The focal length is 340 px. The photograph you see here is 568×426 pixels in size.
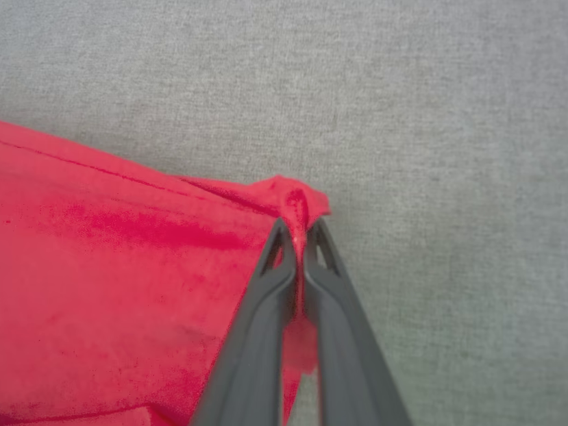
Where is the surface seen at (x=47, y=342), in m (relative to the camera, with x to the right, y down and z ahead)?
(-0.115, 0.063, 0.163)

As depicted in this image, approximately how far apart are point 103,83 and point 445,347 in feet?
0.704

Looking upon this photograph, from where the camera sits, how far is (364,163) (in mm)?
145

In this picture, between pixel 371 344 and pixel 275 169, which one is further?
pixel 275 169

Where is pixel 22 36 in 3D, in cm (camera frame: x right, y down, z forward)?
(-17.1, -11.6, 21.4)

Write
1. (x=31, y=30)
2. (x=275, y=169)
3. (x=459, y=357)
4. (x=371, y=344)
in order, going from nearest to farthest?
1. (x=371, y=344)
2. (x=459, y=357)
3. (x=275, y=169)
4. (x=31, y=30)

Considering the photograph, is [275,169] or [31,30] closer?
[275,169]

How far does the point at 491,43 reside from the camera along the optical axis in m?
0.147

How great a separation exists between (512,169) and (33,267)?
231 millimetres

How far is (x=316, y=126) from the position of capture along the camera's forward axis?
153 millimetres

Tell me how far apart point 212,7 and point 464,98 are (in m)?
0.144

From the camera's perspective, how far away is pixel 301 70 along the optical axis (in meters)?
0.162

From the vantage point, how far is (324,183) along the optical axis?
0.480 feet

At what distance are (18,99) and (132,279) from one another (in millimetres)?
138

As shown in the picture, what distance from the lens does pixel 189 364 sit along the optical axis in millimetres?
147

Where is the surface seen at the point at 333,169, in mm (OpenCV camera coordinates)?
(22, -20, 147)

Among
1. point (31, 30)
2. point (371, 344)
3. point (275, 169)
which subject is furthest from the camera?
point (31, 30)

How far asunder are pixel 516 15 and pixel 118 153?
0.207m

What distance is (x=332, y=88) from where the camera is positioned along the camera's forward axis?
0.513 ft

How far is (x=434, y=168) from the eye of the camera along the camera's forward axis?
13.9cm

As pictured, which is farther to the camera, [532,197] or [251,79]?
[251,79]

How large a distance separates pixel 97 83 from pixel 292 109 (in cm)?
11.6

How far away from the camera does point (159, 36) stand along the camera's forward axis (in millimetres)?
187
